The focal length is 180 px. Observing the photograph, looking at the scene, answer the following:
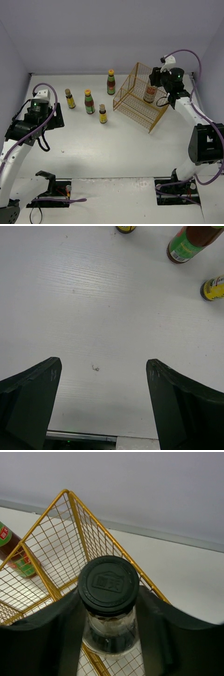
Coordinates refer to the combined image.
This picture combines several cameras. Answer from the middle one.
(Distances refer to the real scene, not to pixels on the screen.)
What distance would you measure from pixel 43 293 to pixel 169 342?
27.2cm

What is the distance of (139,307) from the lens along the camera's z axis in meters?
0.37

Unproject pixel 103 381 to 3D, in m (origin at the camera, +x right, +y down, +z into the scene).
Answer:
(-0.019, 0.089, 0.372)

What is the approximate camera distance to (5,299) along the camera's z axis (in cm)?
35.1

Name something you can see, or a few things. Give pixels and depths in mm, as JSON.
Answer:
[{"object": "green-labelled bottle", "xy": [186, 241], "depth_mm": 297}]

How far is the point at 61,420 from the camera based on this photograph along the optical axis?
368 mm

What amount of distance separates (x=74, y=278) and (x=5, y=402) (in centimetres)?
32.7

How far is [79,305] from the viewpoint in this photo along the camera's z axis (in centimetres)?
36.3

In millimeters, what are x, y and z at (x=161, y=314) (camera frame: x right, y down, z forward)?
(101, -49, 376)

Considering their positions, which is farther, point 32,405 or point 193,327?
point 193,327

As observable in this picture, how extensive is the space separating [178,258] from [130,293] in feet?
0.36

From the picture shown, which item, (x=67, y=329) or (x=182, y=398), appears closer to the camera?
(x=182, y=398)

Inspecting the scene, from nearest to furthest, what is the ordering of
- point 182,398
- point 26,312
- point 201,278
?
point 182,398
point 26,312
point 201,278

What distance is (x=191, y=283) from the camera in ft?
1.24

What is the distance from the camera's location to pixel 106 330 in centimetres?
36.8

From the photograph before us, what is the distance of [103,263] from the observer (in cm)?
36.3

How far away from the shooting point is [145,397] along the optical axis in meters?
0.38

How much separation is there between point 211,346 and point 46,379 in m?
0.37
